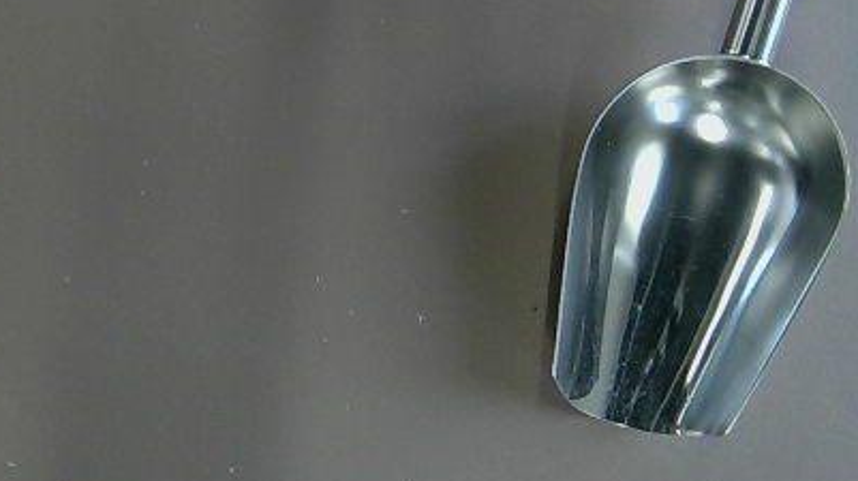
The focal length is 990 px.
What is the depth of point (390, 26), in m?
0.40
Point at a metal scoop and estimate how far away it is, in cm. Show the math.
Pixel: (711, 178)
Edge pixels: (633, 81), (846, 172)
Size in pixels = √((846 - 633)² + (172 - 81)²) = 232 px
Real size ≈ 8.3 cm
Depth = focal length × real size / size in pixels = 990 × 8.3 / 232 = 35.4 cm
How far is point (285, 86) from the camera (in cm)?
40.1
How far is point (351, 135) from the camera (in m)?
0.40
